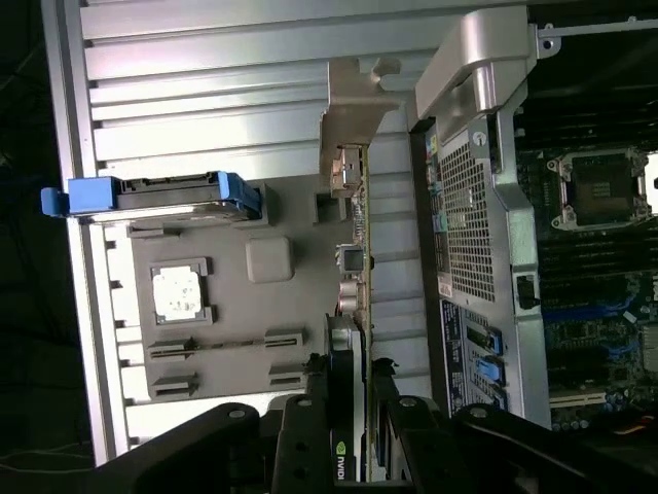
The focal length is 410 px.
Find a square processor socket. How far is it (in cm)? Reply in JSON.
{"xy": [601, 182], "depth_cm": 38.6}
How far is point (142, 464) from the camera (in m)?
0.079
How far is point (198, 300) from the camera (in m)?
0.381
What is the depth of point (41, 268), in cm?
124.4
